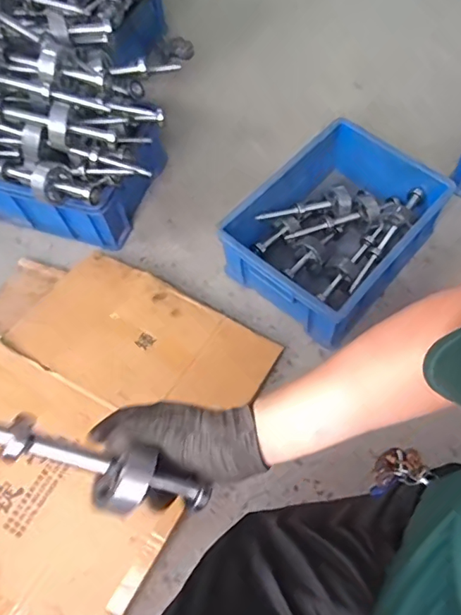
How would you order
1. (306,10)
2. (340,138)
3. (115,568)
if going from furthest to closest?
1. (306,10)
2. (340,138)
3. (115,568)

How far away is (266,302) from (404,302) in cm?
29.1

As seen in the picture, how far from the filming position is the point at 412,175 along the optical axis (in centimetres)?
99.3

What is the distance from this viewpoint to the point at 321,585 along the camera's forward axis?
0.391 meters

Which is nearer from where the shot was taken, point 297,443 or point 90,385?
point 297,443

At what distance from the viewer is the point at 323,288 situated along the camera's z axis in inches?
40.32

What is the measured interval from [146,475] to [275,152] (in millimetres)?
951

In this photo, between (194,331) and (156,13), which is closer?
(194,331)

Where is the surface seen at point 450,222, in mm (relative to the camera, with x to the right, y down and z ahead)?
(493, -189, 1052)

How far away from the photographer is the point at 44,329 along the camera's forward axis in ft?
3.095

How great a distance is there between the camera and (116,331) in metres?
0.933

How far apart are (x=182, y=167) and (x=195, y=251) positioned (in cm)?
29.6

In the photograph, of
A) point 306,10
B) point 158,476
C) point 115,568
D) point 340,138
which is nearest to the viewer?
point 158,476

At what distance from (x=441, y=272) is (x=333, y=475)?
0.499 metres

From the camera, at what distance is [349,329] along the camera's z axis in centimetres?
101.9

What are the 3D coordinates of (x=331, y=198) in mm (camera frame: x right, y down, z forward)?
(220, -232, 1043)

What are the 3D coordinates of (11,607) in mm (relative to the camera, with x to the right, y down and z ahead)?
(-311, 434, 743)

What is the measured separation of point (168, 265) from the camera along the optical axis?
3.527 feet

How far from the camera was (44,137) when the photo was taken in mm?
895

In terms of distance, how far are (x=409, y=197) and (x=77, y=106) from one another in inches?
26.40

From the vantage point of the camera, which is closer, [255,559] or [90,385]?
[255,559]

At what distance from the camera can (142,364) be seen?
902 mm

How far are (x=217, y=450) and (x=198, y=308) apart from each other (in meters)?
0.545
